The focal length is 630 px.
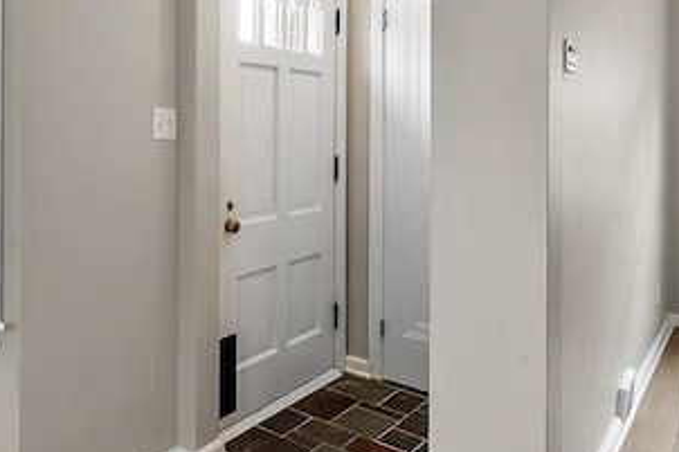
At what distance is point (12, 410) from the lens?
183 centimetres

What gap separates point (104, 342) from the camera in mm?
2088

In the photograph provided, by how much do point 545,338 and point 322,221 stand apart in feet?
5.35

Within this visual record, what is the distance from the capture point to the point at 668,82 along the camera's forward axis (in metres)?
4.35

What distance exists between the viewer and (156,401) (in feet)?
7.61

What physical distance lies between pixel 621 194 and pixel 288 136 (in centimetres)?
144

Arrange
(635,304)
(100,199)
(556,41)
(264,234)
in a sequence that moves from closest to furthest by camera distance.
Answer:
1. (556,41)
2. (100,199)
3. (264,234)
4. (635,304)

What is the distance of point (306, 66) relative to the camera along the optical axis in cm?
295

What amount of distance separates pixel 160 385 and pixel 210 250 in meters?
0.51

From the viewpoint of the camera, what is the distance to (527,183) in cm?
165

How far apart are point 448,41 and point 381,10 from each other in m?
1.49

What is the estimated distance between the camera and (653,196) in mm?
3813

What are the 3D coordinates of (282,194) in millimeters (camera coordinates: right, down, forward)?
(-275, -153, 2887)

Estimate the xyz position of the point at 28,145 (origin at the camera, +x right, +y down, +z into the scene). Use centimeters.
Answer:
(-92, -23, 173)

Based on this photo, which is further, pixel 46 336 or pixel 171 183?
pixel 171 183

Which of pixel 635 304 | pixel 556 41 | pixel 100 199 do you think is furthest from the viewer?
pixel 635 304

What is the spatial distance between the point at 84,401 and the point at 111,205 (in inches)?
24.8

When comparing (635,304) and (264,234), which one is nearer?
(264,234)

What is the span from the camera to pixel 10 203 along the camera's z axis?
174cm

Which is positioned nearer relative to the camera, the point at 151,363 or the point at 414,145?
the point at 151,363

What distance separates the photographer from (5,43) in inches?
65.7

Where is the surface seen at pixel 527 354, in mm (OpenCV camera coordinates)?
(442, 299, 1718)

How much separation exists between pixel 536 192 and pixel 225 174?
4.35ft
